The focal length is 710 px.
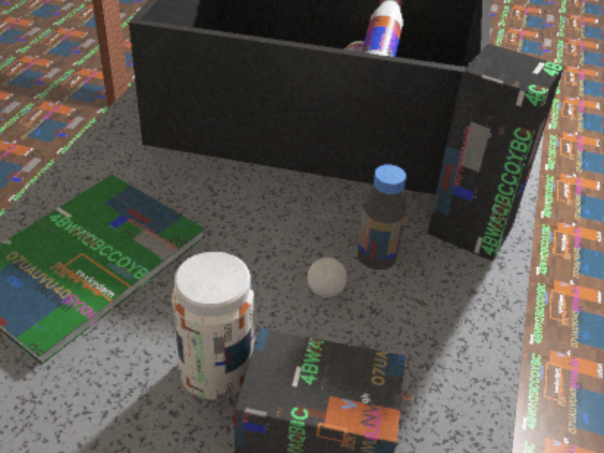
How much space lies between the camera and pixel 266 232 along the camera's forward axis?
792 millimetres

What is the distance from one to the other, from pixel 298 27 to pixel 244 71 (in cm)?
30.3

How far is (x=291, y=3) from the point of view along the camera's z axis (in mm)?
1040

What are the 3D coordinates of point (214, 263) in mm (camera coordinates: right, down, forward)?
(-71, 30, 580)

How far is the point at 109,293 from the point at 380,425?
30.2 cm

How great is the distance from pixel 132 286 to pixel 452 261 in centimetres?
33.7

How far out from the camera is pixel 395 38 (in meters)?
0.911

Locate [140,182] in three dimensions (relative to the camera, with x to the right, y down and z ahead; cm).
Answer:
(-19.3, -5.2, 84.5)

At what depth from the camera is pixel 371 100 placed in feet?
2.579

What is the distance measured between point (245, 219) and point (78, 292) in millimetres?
202

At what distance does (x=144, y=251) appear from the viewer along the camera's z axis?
743 mm

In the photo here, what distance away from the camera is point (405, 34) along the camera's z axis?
40.76 inches

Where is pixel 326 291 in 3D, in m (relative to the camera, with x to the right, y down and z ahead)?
(0.024, 0.063, 0.704)

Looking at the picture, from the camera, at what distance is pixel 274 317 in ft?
2.309

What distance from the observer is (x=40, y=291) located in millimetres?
697

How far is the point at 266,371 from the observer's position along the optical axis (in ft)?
1.893

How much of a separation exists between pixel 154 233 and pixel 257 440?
10.96 inches
